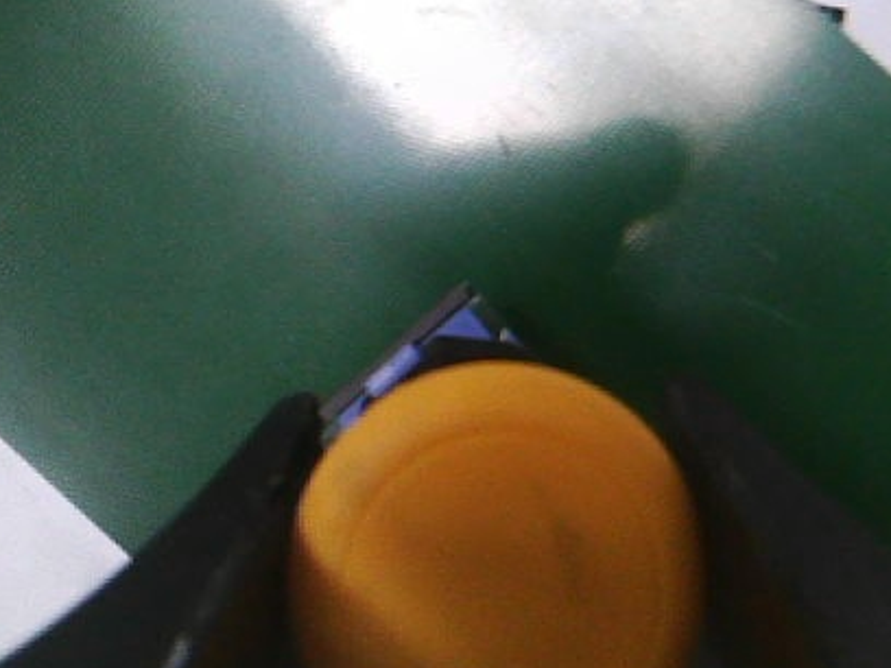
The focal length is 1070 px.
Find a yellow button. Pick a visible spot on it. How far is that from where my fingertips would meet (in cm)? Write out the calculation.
Where the fingertips would meet: at (503, 473), depth: about 11.7 cm
Yellow button: at (496, 564), depth: about 8.9 cm
Forward = object depth - fingertip depth = 8.9 - 11.7 = -2.8 cm
Right of the fingertips: about -0.1 cm
Down from the fingertips: about 0.0 cm
Total distance = sqrt(forward^2 + right^2 + down^2) = sqrt((-2.8)^2 + (-0.1)^2 + 0.0^2) = 2.8 cm
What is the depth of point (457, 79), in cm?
17.4
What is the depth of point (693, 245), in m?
0.175
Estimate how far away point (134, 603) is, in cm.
7.6
